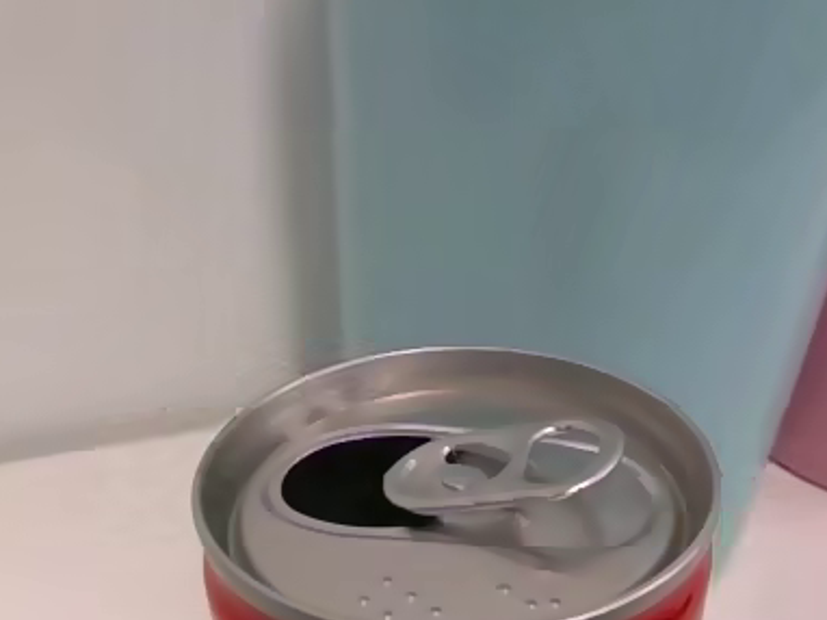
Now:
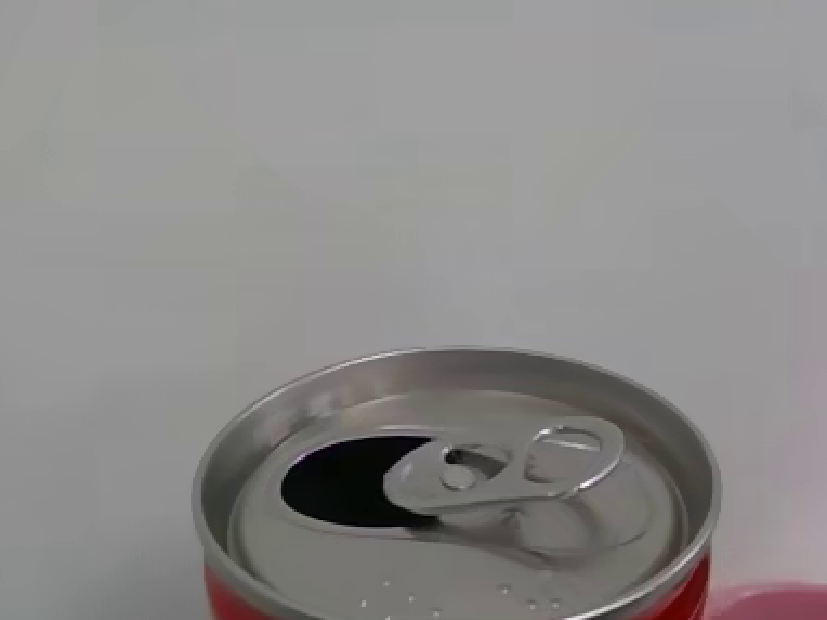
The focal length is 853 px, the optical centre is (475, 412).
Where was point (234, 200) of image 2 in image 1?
out of view
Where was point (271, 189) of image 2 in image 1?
out of view
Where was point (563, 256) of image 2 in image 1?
out of view
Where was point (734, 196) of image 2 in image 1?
out of view
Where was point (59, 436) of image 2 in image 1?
out of view
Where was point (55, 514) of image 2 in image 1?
out of view
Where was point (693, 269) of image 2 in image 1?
out of view
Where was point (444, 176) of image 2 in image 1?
out of view
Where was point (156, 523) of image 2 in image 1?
out of view
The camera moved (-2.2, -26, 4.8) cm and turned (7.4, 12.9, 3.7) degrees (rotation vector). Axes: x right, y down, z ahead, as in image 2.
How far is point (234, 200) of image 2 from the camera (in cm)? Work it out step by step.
Match in image 1: out of view, so can't triangulate
Depth: about 16.5 cm
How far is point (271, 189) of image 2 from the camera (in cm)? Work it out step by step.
Match in image 1: out of view, so can't triangulate
Depth: about 16.8 cm
